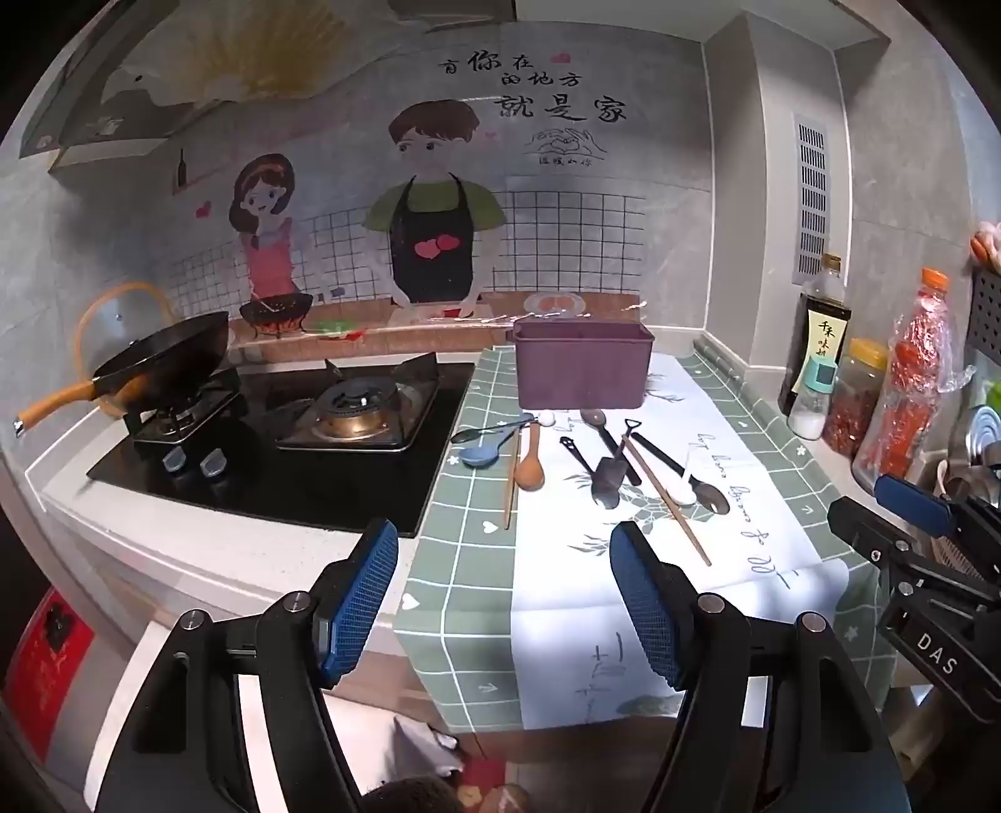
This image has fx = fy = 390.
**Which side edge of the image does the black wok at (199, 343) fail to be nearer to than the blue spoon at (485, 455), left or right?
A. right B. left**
A. right

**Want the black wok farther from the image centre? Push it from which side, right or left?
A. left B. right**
B. right

